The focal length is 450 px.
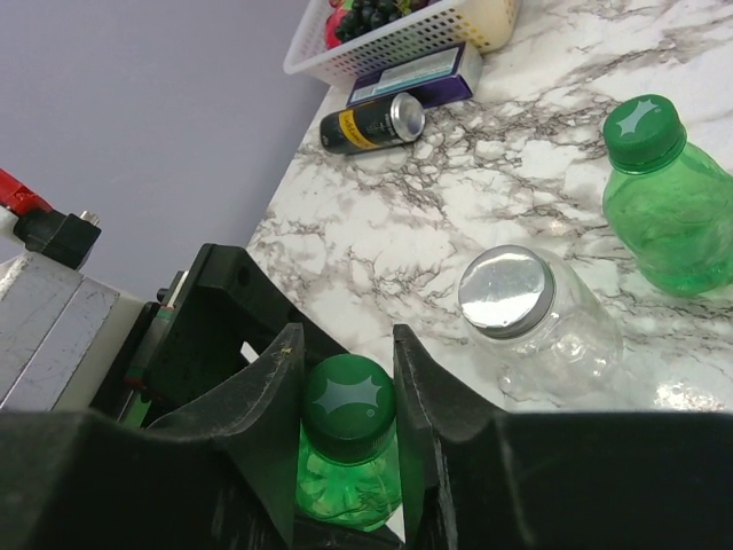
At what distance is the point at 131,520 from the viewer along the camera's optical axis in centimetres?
4.7

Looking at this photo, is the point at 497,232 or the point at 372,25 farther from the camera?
the point at 372,25

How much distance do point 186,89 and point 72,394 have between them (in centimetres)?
63.0

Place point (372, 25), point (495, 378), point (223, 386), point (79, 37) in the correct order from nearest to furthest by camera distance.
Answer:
point (223, 386), point (495, 378), point (372, 25), point (79, 37)

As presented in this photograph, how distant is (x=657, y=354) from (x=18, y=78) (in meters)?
0.726

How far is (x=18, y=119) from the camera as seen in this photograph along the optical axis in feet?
1.799

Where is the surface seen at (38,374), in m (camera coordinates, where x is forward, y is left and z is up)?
(0.096, 0.072, -0.021)

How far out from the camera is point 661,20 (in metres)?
0.394

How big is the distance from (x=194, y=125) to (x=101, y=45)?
14.7 centimetres

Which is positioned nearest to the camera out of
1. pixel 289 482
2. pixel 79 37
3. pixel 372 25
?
pixel 289 482

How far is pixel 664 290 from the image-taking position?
293 millimetres

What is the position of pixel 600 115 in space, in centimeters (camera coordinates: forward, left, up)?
(39.8, -20.6, 14.5)

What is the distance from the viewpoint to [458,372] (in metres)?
0.393

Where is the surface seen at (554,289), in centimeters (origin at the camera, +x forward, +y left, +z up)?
(23.7, -9.8, -0.6)

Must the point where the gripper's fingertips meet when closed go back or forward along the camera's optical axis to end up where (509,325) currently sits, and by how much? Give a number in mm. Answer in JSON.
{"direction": "forward", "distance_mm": 90}

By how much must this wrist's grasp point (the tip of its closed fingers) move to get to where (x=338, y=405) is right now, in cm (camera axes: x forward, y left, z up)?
(-1.7, 0.3, -1.8)

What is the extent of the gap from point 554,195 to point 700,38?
166 mm

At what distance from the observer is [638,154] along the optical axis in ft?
0.655

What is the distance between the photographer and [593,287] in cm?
34.5

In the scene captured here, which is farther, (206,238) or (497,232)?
(206,238)

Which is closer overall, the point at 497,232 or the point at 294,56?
the point at 497,232

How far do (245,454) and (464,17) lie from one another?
0.498 meters

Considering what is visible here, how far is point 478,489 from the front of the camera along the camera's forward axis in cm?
5.0

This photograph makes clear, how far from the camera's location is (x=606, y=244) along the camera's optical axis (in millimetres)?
350

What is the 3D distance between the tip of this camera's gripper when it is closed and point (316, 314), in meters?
0.408

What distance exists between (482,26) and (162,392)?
48.2 centimetres

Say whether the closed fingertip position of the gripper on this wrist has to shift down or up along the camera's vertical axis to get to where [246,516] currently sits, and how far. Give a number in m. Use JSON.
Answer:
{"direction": "down", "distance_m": 0.023}
